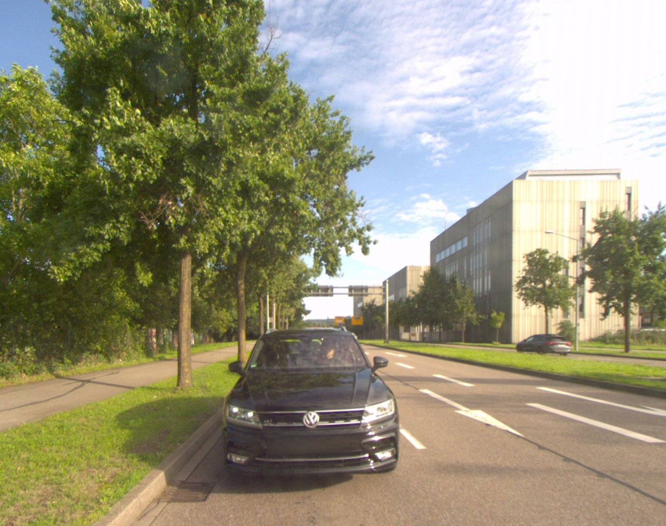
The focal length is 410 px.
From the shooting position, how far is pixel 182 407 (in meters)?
7.96

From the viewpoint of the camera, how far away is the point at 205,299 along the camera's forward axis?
3967 cm

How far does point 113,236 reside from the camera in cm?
745

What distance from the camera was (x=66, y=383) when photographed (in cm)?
1105

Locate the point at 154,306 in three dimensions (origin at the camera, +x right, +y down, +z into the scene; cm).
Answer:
(-1109, 263, 2417)

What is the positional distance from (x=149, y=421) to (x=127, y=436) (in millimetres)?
1110

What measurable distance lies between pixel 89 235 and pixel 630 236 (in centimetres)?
3354

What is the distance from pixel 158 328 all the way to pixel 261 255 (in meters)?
8.41

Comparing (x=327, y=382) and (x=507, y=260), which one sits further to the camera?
(x=507, y=260)

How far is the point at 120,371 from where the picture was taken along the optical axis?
14.6 m

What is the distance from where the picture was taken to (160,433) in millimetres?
5767

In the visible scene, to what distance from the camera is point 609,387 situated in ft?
34.0

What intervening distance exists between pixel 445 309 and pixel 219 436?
210 ft

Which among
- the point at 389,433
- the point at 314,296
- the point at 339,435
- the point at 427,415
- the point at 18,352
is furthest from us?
the point at 314,296

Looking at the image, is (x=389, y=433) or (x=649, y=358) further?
(x=649, y=358)

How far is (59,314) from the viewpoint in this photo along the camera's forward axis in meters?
12.9

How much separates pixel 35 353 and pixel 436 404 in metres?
11.9

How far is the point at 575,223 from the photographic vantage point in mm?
63077

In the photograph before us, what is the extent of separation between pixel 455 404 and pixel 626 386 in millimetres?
4519

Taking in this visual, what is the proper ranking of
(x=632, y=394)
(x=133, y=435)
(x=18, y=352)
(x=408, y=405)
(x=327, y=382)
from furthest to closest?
(x=18, y=352) → (x=632, y=394) → (x=408, y=405) → (x=133, y=435) → (x=327, y=382)

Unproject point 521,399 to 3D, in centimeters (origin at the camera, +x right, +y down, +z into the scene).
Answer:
(443, 324, 958)

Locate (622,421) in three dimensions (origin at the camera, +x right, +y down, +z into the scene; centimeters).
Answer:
(502, 279, 715)

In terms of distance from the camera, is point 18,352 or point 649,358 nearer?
point 18,352
